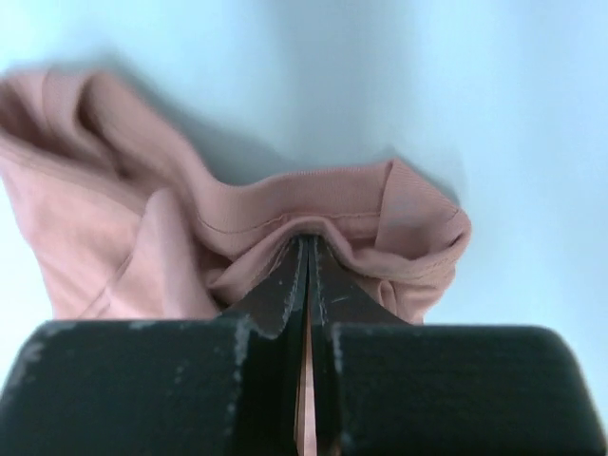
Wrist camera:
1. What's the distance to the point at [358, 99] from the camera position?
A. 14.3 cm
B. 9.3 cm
A. 14.3 cm
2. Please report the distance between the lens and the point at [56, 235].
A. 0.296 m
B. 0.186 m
B. 0.186 m
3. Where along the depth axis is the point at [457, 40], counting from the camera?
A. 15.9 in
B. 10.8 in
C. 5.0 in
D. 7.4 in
C. 5.0 in
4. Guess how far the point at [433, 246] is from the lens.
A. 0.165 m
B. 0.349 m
A. 0.165 m
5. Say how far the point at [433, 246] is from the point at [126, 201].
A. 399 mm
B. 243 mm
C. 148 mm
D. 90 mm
C. 148 mm
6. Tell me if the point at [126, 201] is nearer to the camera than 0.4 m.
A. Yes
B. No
A. Yes
